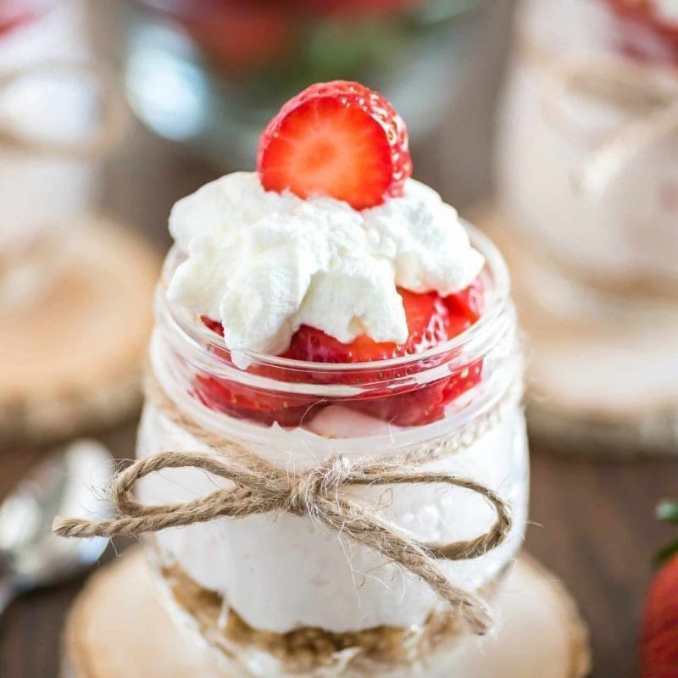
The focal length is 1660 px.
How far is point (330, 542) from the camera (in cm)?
33.2
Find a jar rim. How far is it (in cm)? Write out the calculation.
Position in the image: (249, 357)
Edge pixels: (170, 331), (508, 306)
Size in the image = √((508 − 170)² + (331 − 306)²) = 339 px
Actual size ≈ 6.9 cm
Distance from the camera = focal length × actual size ÷ size in the image = 1660 × 6.9 ÷ 339 = 33.8 cm
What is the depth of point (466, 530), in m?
0.343
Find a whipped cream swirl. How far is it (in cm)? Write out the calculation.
Position in the image: (313, 261)
Edge pixels: (178, 266), (483, 261)
Size in the image = √((483 − 178)² + (266 − 261)²) = 305 px
Actual size ≈ 6.1 cm
Distance from the camera = focal length × actual size ÷ size in the image = 1660 × 6.1 ÷ 305 = 33.2 cm
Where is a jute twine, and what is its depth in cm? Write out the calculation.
Position in the image: (310, 501)
Edge pixels: (56, 518), (510, 521)
Size in the image = √((510 − 56)² + (521 − 518)²) = 454 px
Actual size ≈ 8.8 cm
Distance from the camera = focal length × actual size ÷ size in the image = 1660 × 8.8 ÷ 454 = 32.2 cm
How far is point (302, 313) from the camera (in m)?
0.327
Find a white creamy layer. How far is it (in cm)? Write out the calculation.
Position in the image: (317, 554)
Edge pixels: (158, 537), (524, 514)
Size in the image = √((524 − 158)² + (537 − 514)²) = 367 px
Actual size ≈ 7.5 cm
Distance from the camera = focal length × actual size ÷ size in the image = 1660 × 7.5 ÷ 367 = 33.9 cm
